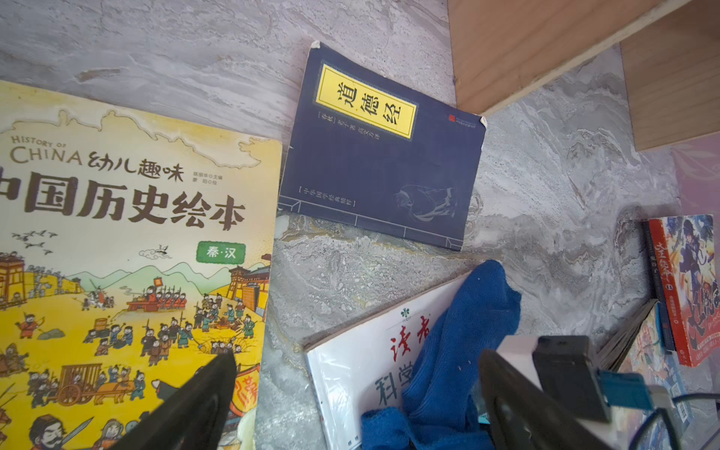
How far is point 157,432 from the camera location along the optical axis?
0.201ft

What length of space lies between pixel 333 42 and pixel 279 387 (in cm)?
27.9

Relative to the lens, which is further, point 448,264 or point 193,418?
point 448,264

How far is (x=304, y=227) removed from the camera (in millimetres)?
208

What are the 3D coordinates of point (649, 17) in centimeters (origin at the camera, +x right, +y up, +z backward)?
(17.4, 11.4, -15.0)

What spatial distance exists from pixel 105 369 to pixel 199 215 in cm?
9.9

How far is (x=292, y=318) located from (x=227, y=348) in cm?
4.7

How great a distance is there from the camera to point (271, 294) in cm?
19.4

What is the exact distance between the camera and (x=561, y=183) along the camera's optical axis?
33.7cm

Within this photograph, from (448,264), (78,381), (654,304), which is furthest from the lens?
(654,304)

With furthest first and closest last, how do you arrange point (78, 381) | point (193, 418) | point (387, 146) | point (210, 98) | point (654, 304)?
point (654, 304)
point (387, 146)
point (210, 98)
point (78, 381)
point (193, 418)

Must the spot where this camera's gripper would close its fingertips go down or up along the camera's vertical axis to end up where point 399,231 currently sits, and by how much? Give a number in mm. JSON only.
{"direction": "up", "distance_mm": 41}

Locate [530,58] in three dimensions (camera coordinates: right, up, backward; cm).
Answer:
(14.3, 12.6, -20.8)

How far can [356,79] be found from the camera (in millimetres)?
220

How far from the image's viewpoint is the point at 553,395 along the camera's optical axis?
13.9 cm

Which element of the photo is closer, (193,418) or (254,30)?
(193,418)

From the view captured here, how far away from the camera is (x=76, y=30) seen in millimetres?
165

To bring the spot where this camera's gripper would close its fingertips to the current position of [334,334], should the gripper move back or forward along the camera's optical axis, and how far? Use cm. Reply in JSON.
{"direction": "forward", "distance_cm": 11.3}

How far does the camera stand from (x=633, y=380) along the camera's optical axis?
0.124 metres

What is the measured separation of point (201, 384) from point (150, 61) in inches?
8.21

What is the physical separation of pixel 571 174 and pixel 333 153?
34.3 cm

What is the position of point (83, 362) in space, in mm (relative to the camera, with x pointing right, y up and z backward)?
(-161, -78, -148)

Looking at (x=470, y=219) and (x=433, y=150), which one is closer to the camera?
(x=433, y=150)

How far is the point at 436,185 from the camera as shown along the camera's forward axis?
246mm

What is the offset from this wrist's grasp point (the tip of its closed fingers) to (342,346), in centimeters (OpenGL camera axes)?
(-1.2, -4.7, -11.4)

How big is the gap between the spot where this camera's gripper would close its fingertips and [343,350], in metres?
0.125

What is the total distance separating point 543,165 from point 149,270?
16.57 inches
